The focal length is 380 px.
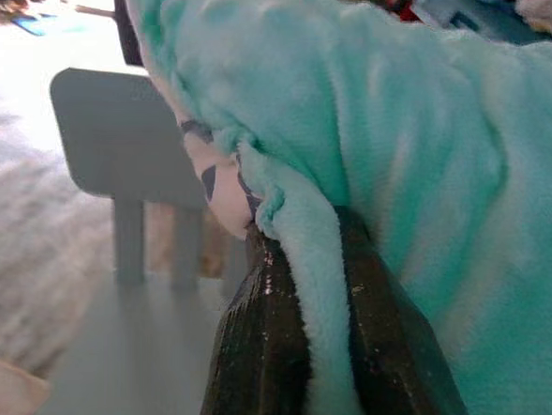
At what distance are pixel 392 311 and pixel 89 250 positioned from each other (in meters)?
1.14

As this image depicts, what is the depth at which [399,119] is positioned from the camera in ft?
0.30

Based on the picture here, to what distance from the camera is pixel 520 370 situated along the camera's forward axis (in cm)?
7.7

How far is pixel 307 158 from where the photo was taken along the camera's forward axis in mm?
92

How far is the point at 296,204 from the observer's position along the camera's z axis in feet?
0.25

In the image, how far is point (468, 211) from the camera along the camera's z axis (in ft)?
0.29

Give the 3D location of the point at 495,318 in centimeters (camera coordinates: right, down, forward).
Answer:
(4.7, 2.4, 7.9)

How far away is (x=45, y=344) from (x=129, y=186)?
1.848 feet

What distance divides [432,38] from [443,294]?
0.08 m

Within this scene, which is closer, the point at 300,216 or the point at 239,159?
the point at 300,216

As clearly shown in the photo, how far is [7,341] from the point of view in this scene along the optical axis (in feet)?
2.79

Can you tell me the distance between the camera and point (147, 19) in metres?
0.13

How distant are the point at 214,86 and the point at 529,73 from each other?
91 mm

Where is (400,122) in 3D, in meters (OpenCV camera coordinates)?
(0.031, -0.021, 0.092)

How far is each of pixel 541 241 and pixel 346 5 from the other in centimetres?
8.7

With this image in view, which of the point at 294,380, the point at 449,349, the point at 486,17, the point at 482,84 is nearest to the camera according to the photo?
the point at 294,380

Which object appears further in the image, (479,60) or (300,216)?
(479,60)

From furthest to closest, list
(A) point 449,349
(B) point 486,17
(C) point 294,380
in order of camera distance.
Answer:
(B) point 486,17, (A) point 449,349, (C) point 294,380

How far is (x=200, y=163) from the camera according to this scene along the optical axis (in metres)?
0.11

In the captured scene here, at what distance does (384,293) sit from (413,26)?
93 millimetres

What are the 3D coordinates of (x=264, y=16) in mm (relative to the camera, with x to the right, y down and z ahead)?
(-3, -52, 103)

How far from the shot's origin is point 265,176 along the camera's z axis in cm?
8.3

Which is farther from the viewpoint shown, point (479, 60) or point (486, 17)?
point (486, 17)
